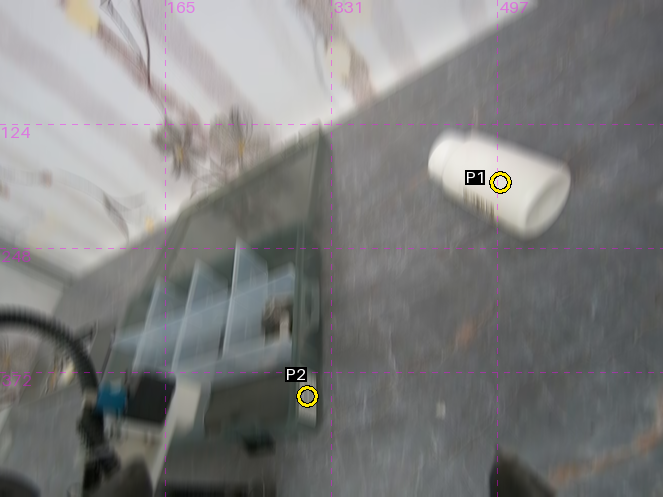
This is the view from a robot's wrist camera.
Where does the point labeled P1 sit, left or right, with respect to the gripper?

right

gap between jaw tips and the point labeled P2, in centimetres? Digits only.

19.3

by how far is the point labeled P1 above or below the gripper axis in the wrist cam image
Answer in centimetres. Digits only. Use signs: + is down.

-3.8

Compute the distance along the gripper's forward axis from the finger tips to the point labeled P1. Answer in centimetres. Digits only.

19.8

